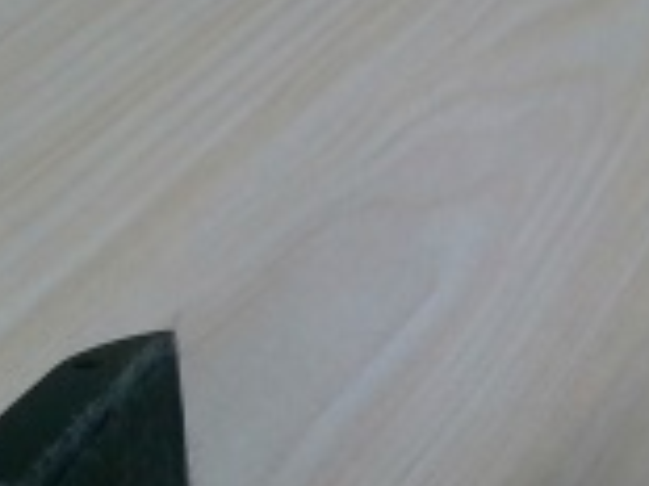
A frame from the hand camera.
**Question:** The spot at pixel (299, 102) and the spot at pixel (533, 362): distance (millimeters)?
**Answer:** Straight line: 83 millimeters.

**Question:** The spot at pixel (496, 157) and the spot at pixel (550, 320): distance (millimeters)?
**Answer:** Straight line: 43 millimeters.

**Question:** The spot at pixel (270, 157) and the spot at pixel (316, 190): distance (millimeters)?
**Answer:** Straight line: 14 millimeters.

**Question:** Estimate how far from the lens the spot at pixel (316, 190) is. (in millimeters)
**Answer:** About 201 millimeters from the camera.

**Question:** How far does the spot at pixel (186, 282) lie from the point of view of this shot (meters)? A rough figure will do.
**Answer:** Its depth is about 0.19 meters.

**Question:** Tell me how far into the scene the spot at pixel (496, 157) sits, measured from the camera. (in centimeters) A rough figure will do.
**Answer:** 20 centimeters or so.

